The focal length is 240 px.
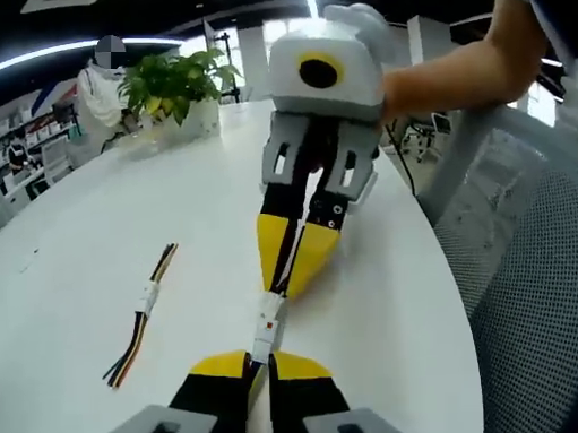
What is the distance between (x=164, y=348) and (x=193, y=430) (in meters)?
0.120

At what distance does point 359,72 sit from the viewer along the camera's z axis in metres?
0.116

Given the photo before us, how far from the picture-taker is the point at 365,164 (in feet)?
0.490

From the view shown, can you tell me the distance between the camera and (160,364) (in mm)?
121

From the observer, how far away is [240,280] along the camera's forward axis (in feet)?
0.621

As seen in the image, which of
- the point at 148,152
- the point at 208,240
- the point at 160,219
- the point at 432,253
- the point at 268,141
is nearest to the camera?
the point at 268,141

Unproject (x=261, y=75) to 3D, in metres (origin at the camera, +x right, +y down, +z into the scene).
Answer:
(-0.517, -3.206, 4.697)

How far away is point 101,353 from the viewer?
11.9 cm

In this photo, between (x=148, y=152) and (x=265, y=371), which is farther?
(x=148, y=152)

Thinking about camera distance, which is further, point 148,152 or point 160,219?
point 148,152

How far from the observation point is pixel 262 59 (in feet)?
14.797

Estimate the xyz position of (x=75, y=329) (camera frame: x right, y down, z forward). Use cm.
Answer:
(-19.3, 9.9, 13.3)

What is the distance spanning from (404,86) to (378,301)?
204 mm

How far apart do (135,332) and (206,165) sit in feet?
1.194

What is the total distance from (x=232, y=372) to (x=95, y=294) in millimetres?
196

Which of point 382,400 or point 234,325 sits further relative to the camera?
point 234,325

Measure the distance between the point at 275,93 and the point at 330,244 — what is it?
0.108 meters

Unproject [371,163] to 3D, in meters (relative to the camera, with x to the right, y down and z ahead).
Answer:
(0.055, -0.036, 0.149)

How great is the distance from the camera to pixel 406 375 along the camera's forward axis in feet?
0.366

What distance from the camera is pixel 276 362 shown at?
3.51 inches

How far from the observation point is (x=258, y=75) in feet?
15.448

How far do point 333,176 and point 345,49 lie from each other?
0.267 ft

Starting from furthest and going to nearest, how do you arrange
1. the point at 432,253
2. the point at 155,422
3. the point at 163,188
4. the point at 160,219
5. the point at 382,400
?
the point at 163,188 → the point at 160,219 → the point at 432,253 → the point at 382,400 → the point at 155,422
